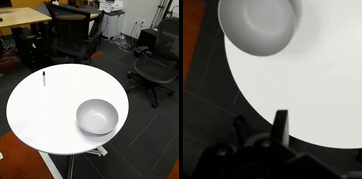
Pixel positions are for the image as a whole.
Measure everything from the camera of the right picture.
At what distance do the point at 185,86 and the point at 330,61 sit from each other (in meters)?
1.361

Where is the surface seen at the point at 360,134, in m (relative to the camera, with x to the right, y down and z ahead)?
(0.264, 0.136, 0.713)

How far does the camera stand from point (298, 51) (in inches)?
24.86

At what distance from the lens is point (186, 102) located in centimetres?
186.0

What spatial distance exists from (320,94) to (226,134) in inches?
55.43

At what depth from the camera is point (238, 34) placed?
601 mm

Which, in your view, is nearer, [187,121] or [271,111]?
[271,111]

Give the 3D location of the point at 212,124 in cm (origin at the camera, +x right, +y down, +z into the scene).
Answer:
(-44.2, 25.9, 193.1)

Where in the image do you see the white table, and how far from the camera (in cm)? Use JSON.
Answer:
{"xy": [347, 87], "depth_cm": 64.4}

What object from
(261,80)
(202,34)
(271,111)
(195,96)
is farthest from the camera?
(195,96)

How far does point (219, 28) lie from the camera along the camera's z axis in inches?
56.34

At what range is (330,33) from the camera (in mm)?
582

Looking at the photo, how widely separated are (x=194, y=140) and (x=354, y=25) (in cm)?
183.0

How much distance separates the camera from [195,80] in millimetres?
1713

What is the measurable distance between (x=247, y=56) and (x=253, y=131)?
1254 millimetres

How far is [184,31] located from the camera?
1.506 m

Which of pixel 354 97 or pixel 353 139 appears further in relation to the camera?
pixel 353 139

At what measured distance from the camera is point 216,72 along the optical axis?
1.626 metres

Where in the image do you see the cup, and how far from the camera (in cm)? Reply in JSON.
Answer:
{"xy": [235, 19], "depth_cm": 59.6}
